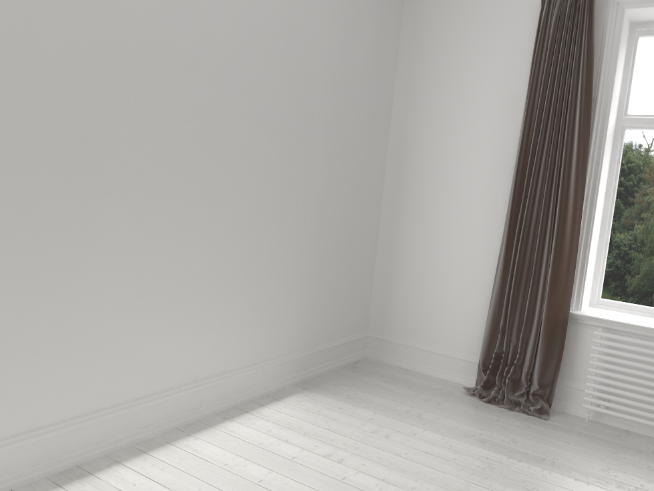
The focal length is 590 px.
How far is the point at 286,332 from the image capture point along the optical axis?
150 inches

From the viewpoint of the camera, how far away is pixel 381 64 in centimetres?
435

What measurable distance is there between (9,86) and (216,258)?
52.7 inches

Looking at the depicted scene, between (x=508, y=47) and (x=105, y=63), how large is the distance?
2.78 metres

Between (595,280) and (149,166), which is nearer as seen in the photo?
(149,166)

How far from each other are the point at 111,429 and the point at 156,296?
641 mm

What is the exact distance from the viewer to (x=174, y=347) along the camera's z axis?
3.01m

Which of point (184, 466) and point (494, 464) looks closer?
point (184, 466)

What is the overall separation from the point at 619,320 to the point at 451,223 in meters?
1.28

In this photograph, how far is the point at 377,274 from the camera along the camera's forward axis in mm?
4689

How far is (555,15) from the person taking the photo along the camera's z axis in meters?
3.81

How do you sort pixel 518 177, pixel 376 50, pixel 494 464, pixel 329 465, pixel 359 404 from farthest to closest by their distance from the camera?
pixel 376 50 → pixel 518 177 → pixel 359 404 → pixel 494 464 → pixel 329 465

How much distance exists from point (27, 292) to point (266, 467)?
4.28 feet

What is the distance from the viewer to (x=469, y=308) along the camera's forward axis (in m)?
4.28

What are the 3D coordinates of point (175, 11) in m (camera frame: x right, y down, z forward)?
(-0.70, -1.08, 2.72)

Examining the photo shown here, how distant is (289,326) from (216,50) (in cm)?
176

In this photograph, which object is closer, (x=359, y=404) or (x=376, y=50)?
(x=359, y=404)

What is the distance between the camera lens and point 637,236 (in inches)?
157

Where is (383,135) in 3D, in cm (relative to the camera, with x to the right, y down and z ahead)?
(43, -83, 451)

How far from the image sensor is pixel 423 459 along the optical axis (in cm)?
300

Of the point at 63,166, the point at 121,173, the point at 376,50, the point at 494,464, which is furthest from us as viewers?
the point at 376,50

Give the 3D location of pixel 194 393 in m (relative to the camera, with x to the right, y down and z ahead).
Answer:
(-0.71, 0.79, 3.17)

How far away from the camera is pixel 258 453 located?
289cm
